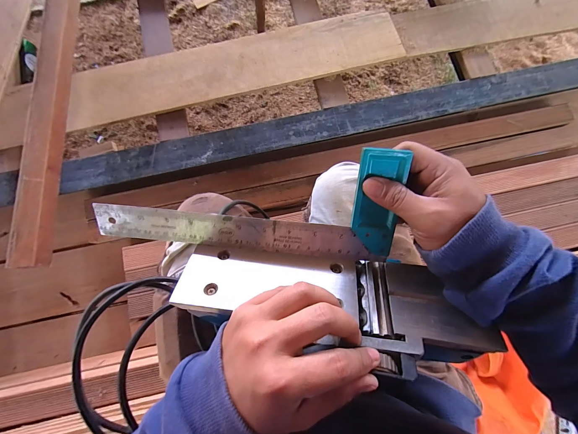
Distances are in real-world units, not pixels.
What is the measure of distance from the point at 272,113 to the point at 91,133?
3.880ft

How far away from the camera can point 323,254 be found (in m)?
0.270

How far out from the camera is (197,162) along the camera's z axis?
78.0 cm

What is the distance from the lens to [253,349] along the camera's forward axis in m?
0.174

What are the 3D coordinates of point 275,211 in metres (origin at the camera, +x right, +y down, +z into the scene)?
(-0.042, -0.018, 0.848)

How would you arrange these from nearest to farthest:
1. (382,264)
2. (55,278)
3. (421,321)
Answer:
(421,321) → (382,264) → (55,278)

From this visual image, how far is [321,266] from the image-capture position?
0.274 metres

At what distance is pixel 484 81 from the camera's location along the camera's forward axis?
0.871 metres

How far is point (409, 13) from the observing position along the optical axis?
0.918 meters

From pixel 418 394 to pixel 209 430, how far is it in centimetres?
24.1

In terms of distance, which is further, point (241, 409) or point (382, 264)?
point (382, 264)

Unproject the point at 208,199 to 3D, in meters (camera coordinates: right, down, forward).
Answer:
(-0.113, -0.025, 0.372)

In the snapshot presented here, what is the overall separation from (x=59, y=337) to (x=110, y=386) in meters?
0.315

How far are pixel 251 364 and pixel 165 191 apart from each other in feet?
2.446

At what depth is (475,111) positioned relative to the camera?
3.107 ft

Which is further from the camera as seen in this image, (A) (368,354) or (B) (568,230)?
(B) (568,230)

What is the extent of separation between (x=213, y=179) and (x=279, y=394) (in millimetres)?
741

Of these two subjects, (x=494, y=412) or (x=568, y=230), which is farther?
(x=568, y=230)

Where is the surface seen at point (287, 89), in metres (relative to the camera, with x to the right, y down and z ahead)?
(-0.008, -0.921, 1.912)

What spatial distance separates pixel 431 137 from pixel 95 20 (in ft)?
8.077

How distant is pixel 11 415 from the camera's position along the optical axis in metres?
0.609

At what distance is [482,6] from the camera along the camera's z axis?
3.006ft

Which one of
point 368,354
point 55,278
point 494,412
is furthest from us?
point 55,278
